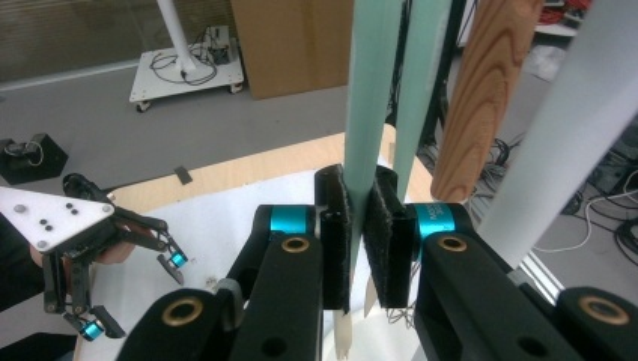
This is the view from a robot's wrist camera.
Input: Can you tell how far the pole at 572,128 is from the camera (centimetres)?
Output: Around 8.1cm.
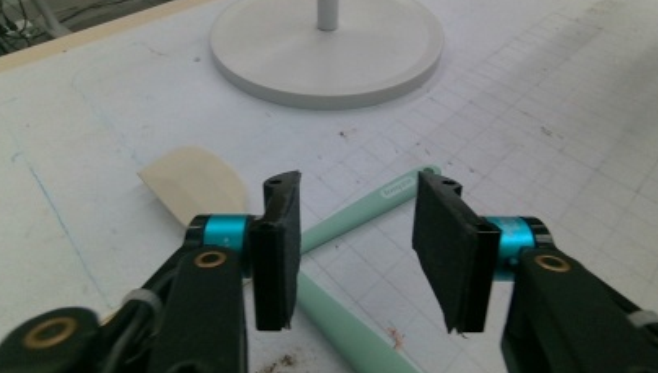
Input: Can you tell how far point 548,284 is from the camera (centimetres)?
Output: Around 6.3cm.
